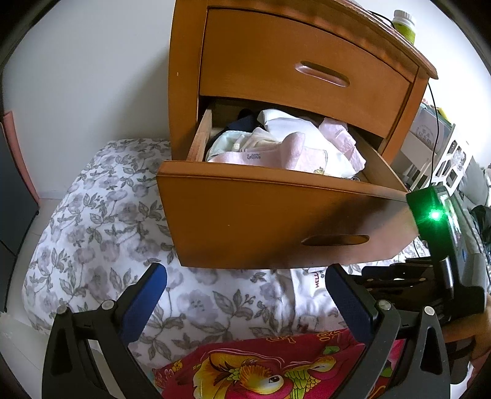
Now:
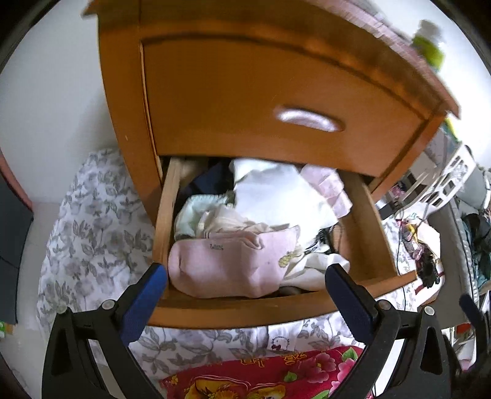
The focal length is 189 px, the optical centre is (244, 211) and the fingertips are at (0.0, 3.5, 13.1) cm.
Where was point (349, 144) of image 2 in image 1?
[355, 99]
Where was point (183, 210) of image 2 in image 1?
[217, 140]
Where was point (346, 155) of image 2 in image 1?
[355, 110]
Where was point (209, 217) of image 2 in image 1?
[244, 139]
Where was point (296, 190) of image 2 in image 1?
[318, 138]
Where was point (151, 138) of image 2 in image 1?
[197, 78]
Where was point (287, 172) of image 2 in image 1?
[309, 124]
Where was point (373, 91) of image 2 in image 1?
[365, 55]
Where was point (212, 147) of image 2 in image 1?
[248, 91]
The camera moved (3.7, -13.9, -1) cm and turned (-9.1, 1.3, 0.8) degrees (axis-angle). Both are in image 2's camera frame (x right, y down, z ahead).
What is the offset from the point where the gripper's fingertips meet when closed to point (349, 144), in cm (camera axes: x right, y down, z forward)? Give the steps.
In image 1: (355, 99)
Lens distortion: too large to triangulate
Depth by eye ~ 22.3 cm
Right of the camera ~ 14.6 cm
Down from the camera ~ -9.4 cm
Offset = (right, down, depth) - fingertips = (14.6, -9.4, 22.3) - (0.0, 3.5, 13.1) = (14.6, -12.9, 9.2) cm
Would closing now pinch that exact spot? no
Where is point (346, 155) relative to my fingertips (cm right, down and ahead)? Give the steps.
In image 1: (355, 110)
Lens distortion: too large to triangulate
Depth by eye ~ 24.2 cm
Right of the camera ~ 15.2 cm
Down from the camera ~ -8.3 cm
Offset = (right, down, depth) - fingertips = (15.2, -8.3, 24.2) - (0.0, 3.5, 13.1) = (15.2, -11.8, 11.1) cm
Would closing now pinch that exact spot? no
